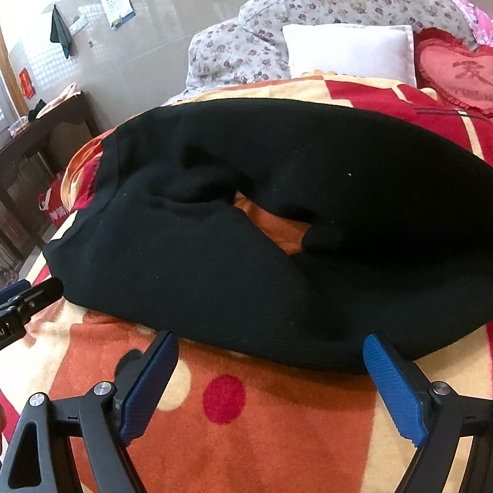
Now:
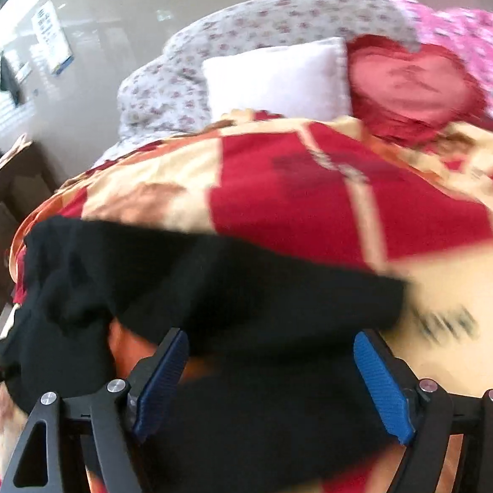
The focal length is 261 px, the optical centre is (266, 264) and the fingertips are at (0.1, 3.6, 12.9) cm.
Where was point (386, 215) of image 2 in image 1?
[486, 143]
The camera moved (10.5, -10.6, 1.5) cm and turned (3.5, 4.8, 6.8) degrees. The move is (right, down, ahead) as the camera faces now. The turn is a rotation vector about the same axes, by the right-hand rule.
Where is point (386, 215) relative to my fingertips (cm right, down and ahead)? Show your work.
Match in image 1: (486, 143)
Lens distortion: too large to triangulate
Estimated depth: about 19.4 cm
Right of the camera: about 9.9 cm
Down from the camera: about -4.0 cm
Offset = (right, down, depth) - fingertips = (9.9, -4.0, 19.4) - (0.1, 3.6, 12.9) = (9.8, -7.6, 6.5) cm
If I closed now, would that point be between the fingertips? no
